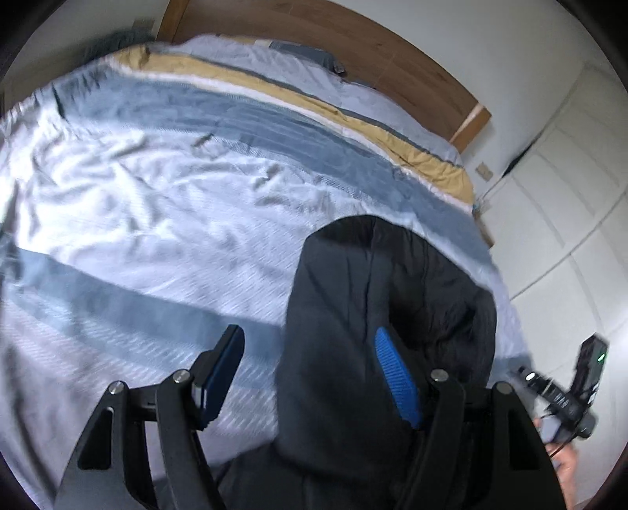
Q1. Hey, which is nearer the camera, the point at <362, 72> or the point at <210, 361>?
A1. The point at <210, 361>.

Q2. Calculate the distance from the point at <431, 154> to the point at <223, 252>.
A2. 98.9 cm.

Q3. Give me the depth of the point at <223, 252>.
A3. 26.1 cm.

